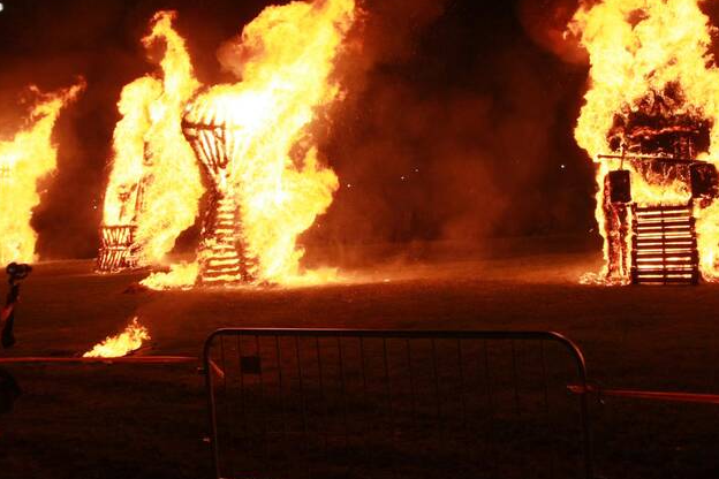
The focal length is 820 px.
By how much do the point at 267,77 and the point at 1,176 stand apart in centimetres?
2078

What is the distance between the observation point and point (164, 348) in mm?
11839

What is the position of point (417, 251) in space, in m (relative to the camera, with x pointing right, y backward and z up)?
(2.17, -30.52, -0.43)

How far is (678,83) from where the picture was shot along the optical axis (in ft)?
57.1

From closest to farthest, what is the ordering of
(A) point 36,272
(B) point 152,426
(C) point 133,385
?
1. (B) point 152,426
2. (C) point 133,385
3. (A) point 36,272

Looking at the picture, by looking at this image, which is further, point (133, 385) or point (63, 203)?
point (63, 203)

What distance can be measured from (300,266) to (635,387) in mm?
17998

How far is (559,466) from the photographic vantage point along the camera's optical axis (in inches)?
226

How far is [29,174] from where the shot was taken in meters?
36.9

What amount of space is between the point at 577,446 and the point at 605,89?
13377 mm

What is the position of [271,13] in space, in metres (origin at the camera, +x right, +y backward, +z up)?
(-2.19, -20.23, 5.64)

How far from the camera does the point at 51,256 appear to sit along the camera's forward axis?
137 feet

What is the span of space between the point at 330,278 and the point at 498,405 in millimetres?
14146

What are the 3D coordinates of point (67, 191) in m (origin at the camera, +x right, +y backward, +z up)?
(-15.85, -45.38, 2.65)

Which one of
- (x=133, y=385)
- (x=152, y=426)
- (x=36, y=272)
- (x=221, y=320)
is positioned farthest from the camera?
(x=36, y=272)

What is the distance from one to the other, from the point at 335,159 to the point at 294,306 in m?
27.6

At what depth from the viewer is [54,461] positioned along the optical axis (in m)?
6.91

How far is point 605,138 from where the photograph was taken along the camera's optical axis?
1825cm

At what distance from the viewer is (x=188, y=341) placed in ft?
40.3

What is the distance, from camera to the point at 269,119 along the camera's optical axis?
20.6 metres

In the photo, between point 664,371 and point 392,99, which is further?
point 392,99

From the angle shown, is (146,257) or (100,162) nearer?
(146,257)

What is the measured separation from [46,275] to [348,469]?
2490 centimetres
